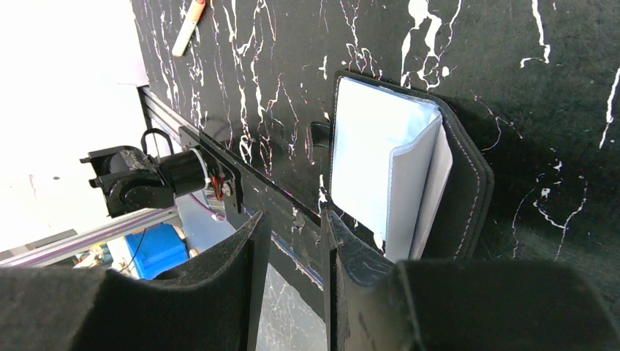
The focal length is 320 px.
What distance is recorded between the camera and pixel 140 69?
651 mm

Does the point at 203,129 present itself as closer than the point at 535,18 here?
No

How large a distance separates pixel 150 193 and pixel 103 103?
35.9cm

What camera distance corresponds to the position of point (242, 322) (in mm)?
92

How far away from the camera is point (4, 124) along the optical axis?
55.3 centimetres

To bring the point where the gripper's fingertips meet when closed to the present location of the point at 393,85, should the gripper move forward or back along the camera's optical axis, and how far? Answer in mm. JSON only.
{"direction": "forward", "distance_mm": 33}

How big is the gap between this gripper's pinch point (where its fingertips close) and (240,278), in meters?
0.061

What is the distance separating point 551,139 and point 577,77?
25 mm

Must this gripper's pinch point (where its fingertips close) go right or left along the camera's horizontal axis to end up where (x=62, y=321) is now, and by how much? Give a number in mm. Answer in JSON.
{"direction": "left", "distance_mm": 17}

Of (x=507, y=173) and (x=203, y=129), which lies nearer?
(x=507, y=173)

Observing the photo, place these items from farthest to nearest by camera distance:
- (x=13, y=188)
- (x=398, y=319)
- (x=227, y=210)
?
(x=13, y=188)
(x=227, y=210)
(x=398, y=319)

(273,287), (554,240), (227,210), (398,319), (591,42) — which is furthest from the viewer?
(227,210)

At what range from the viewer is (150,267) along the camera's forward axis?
2.572 ft

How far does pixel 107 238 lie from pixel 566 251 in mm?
824

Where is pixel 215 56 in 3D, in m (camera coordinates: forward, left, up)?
(0.355, 0.107, 0.137)

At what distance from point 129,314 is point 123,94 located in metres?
0.739

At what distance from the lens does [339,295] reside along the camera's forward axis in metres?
0.082

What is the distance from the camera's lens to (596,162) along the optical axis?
0.124m

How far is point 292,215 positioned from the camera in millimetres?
334

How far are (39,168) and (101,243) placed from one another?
20.3cm

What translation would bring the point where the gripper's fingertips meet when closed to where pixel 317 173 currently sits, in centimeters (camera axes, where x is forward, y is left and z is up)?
(12.3, -1.4, 2.2)

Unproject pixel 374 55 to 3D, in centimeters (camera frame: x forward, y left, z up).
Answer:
(19.0, -3.9, 7.4)

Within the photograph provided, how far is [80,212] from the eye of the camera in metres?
0.683

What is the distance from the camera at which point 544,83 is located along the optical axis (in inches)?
5.08

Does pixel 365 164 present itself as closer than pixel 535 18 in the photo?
No

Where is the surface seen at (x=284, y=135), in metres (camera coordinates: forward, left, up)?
(0.295, 0.025, 0.040)
